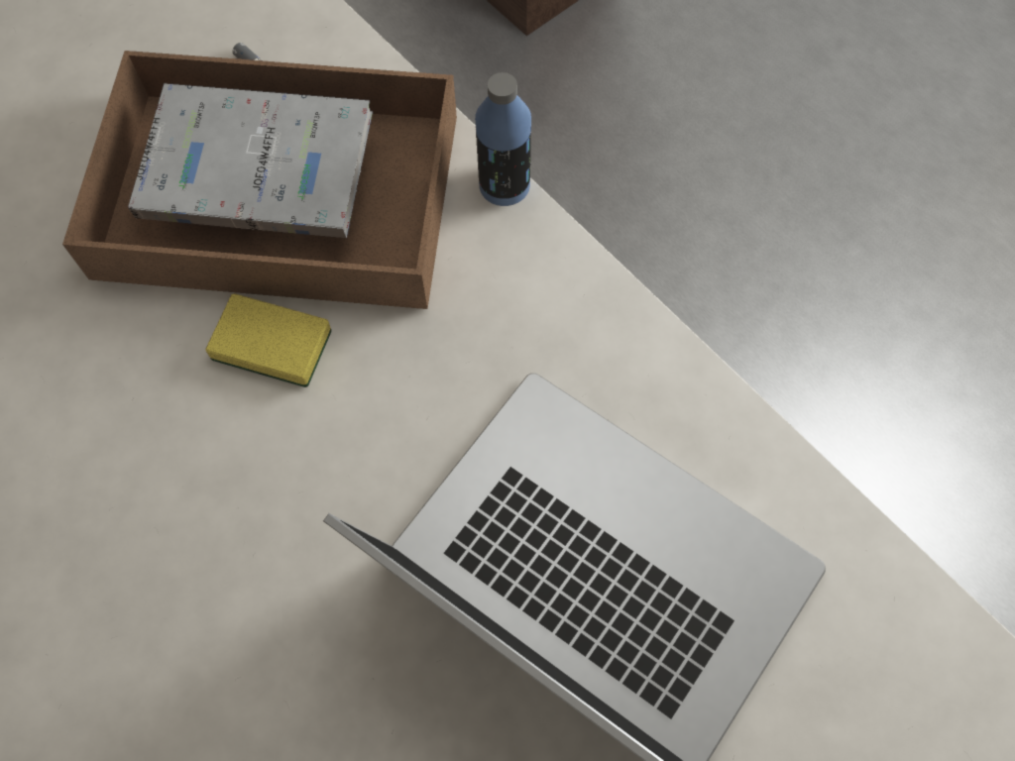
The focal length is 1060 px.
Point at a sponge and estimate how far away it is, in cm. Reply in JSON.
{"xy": [269, 340], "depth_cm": 111.6}
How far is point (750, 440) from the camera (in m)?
1.090
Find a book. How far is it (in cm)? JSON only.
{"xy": [253, 161], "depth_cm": 115.3}
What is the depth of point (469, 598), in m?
1.014
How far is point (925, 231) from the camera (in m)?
2.296
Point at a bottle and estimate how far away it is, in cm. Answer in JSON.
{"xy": [504, 143], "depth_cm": 110.3}
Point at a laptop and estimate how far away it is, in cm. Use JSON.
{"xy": [604, 573], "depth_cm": 102.2}
